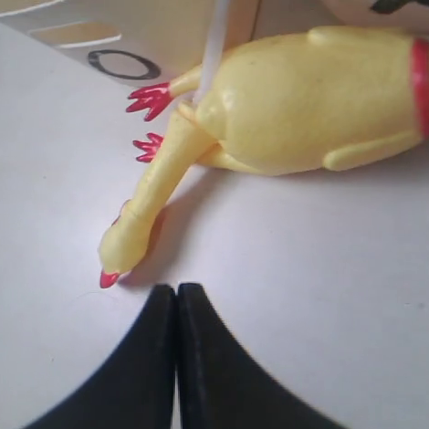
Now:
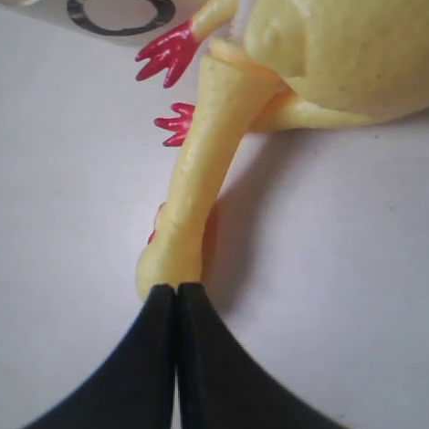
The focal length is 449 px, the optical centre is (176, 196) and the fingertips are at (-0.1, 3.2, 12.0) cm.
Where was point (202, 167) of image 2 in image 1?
[160, 180]
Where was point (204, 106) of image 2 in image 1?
[169, 141]
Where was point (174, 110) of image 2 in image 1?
[148, 138]
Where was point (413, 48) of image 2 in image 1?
[279, 141]
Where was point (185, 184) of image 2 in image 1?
[147, 189]
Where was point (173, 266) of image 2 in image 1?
[130, 243]
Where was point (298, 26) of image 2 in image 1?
[224, 115]
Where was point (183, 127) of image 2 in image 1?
[152, 150]
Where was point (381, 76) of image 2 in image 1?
[263, 151]
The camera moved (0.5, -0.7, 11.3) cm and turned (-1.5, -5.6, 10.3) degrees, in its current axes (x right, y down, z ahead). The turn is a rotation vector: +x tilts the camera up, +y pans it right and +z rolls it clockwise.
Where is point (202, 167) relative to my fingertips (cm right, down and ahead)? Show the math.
Match in image 1: (160, 180)
Lens distortion: small
With the camera's turn undone = (160, 180) rotated by (1.5, 5.6, -10.3) degrees = (200, 167)
Shift in x = 200 - 202 = -2 px, too small to triangulate
Estimated depth ≈ 21.5 cm
Right of the camera = (x - centre x) × depth / focal length = (202 - 176) × 21.5 / 449 = 1.2 cm
Down from the camera = (y - centre y) × depth / focal length = (167 - 196) × 21.5 / 449 = -1.4 cm
Offset = (right, down, depth) - fingertips = (1.2, -1.4, 21.5) - (-0.1, 3.2, 12.0) = (1.3, -4.6, 9.5) cm
Is that point where the fingertips would close? no
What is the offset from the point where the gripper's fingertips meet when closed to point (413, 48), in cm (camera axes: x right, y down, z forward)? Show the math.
Match in image 1: (279, 141)
Lens distortion: small
With the camera's turn undone = (279, 141) rotated by (1.5, 5.6, -10.3) degrees = (314, 105)
Shift in x = 314 - 413 = -99 px
Pixels from centre = 314 - 176 = 138 px
Depth = (focal length × move right - pixels from centre × move ahead) / shift = (449 × 0.5 - 138 × 11.3) / (-99) = (224.5 - 1559.4) / (-99) = -1334.9 / (-99) = 13.5 cm
Right of the camera = (x - centre x) × depth / focal length = (413 - 176) × 13.5 / 449 = 7.1 cm
Down from the camera = (y - centre y) × depth / focal length = (48 - 196) × 13.5 / 449 = -4.4 cm
Offset = (right, down, depth) - fingertips = (7.1, -4.4, 13.5) - (-0.1, 3.2, 12.0) = (7.2, -7.6, 1.5) cm
Is that point where the fingertips would close? no
